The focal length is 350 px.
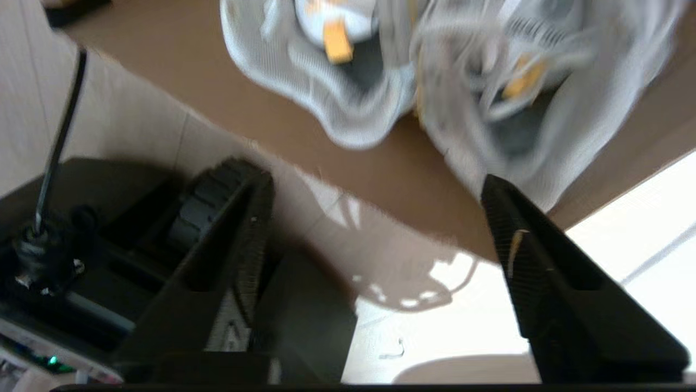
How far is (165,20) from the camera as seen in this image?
0.247 meters

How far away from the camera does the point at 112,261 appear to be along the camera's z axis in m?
0.288

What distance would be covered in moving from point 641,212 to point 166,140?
1.712 ft

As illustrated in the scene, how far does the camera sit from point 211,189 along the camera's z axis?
346 millimetres

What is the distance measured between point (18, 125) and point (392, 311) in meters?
0.658

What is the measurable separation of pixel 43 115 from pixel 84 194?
0.824 ft

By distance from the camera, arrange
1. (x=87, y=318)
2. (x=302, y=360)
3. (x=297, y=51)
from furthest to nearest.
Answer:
(x=302, y=360) > (x=87, y=318) > (x=297, y=51)

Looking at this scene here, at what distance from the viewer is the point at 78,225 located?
0.285 metres

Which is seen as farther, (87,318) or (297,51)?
(87,318)

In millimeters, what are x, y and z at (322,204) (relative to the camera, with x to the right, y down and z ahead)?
(-35, 8, 445)

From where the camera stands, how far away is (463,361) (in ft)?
1.915

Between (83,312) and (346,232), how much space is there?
288mm

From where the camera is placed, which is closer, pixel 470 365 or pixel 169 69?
pixel 169 69

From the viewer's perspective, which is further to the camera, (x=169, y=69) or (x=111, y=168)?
(x=111, y=168)

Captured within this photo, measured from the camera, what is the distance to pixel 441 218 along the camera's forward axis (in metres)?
0.227

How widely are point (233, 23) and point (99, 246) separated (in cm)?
23.4

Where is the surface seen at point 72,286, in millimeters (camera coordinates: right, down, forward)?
(-215, 69, 270)

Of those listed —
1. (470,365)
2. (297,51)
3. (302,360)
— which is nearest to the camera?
(297,51)

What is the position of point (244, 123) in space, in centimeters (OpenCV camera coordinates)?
(-6.7, -4.8, 22.4)

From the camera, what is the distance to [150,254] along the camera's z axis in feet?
1.016

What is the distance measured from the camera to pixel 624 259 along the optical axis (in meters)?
0.345

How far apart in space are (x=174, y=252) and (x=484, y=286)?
0.365 m

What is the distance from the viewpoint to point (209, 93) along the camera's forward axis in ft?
0.746
